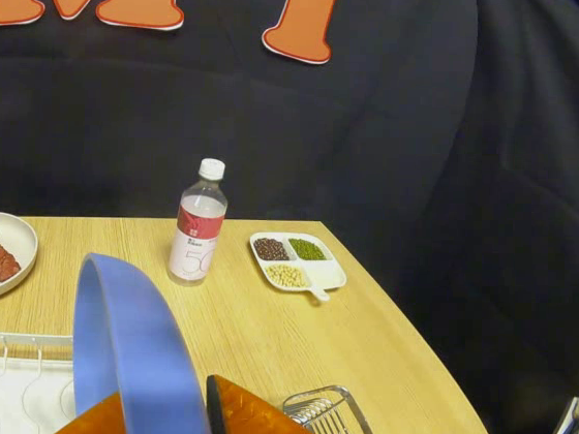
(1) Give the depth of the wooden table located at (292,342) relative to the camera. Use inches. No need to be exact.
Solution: I'd estimate 16 in.
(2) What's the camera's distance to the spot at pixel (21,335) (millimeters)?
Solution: It's roughly 194 mm from the lens.
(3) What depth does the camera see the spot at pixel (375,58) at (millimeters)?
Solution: The camera is 656 mm from the spot at pixel (375,58).
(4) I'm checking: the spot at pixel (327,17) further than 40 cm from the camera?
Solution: Yes
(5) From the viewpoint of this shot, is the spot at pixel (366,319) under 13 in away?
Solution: No
